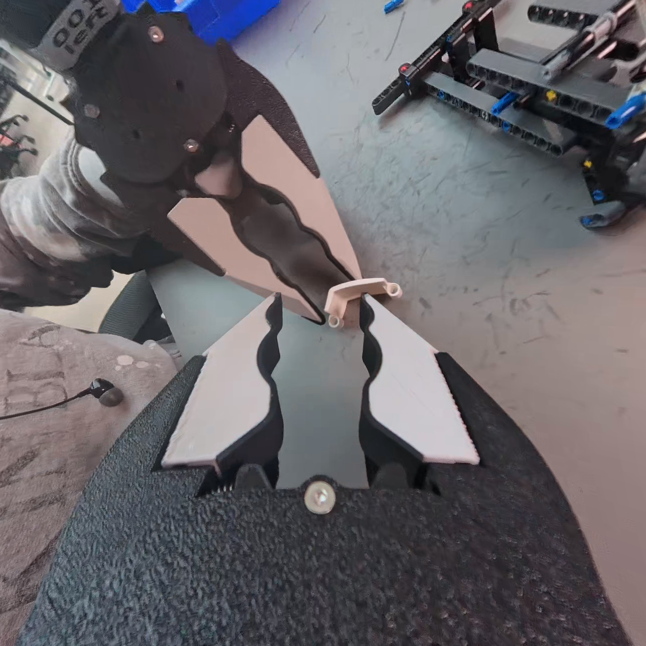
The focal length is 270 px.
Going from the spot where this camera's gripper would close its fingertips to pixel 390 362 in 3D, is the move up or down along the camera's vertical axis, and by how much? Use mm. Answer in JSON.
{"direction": "down", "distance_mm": 27}

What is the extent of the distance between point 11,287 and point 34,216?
0.258ft

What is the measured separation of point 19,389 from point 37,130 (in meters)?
4.97

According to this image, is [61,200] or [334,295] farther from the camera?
[61,200]

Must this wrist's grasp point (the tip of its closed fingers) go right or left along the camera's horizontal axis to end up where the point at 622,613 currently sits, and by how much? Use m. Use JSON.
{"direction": "right", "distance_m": 0.112}

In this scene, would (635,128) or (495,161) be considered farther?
(495,161)

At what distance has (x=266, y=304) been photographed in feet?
0.40

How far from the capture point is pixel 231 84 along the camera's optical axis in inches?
5.11

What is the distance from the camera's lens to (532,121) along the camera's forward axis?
13.5cm

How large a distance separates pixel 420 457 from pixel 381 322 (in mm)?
57

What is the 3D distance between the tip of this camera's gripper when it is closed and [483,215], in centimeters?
10.4

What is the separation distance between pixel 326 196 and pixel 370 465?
0.15 meters

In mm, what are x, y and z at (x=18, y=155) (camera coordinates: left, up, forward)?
(3721, 2047, 3314)

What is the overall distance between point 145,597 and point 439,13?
33.2cm

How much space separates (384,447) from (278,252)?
184 mm

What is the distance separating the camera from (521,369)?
0.434 feet

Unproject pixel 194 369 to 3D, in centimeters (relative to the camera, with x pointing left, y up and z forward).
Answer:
(4.1, -1.5, 8.6)

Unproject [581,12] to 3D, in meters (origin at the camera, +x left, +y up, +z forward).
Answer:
(-0.110, 0.132, 0.115)

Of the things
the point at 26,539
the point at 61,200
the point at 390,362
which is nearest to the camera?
the point at 390,362

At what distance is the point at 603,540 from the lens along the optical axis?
0.11 m

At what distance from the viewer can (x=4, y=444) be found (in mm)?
132

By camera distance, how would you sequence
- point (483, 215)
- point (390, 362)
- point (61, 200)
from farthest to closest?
point (61, 200) > point (483, 215) > point (390, 362)

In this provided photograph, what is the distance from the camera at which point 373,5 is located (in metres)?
0.23

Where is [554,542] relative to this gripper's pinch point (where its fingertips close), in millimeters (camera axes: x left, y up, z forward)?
(-42, -54, -103)

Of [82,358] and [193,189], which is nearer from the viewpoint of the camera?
[193,189]

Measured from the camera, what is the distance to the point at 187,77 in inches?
4.89

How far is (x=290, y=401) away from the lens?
187mm
